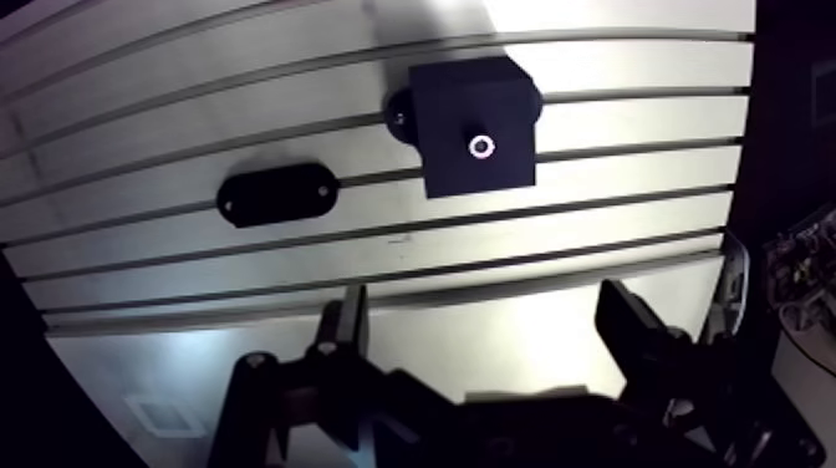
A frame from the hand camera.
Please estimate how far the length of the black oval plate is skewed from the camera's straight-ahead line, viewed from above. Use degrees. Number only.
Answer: 89
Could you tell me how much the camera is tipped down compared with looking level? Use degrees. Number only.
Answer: 57
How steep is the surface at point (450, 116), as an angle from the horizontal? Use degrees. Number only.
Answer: 1
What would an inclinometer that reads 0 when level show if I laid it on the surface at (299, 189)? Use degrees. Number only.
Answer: 27
